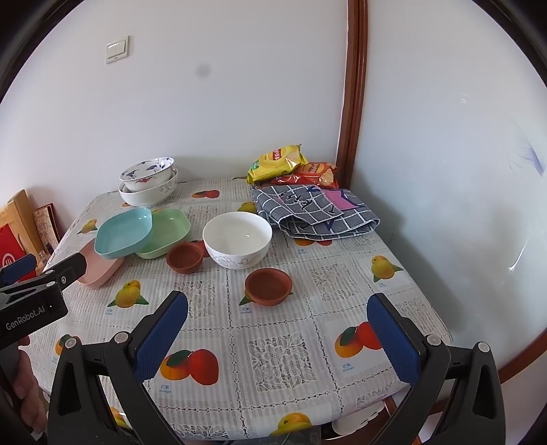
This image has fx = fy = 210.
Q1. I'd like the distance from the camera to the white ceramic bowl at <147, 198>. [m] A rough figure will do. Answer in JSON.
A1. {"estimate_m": 0.49}

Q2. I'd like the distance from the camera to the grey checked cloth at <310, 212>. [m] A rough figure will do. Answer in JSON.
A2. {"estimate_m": 0.49}

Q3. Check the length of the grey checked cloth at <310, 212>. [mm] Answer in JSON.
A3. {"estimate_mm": 277}

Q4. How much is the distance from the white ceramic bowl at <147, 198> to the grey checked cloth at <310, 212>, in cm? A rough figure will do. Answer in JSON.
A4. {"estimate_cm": 43}

